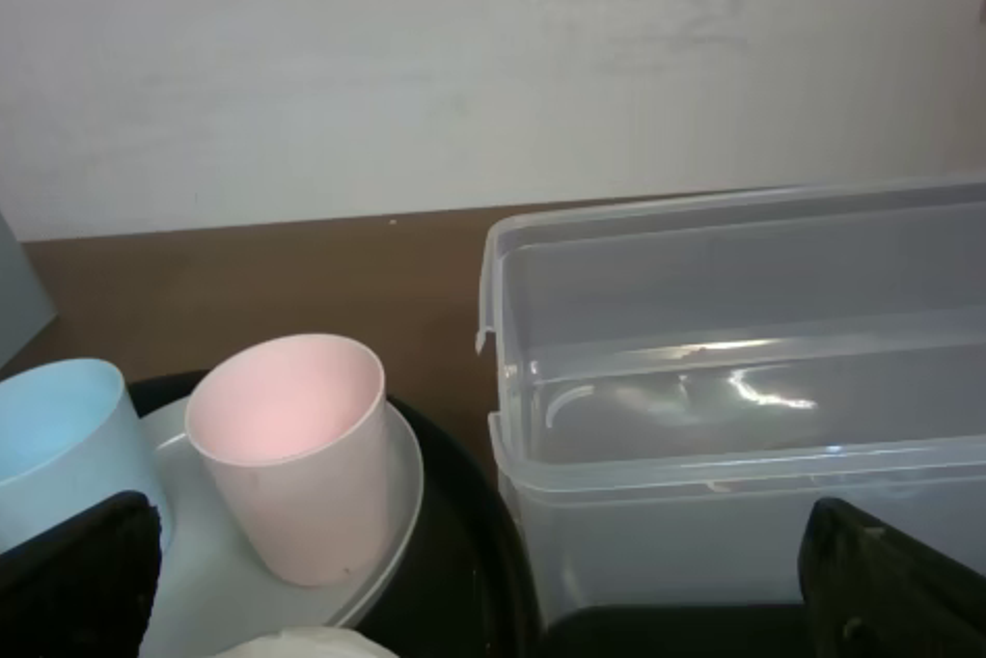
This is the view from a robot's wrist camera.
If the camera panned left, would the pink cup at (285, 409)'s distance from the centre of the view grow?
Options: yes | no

no

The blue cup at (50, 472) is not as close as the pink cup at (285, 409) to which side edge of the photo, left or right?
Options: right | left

right

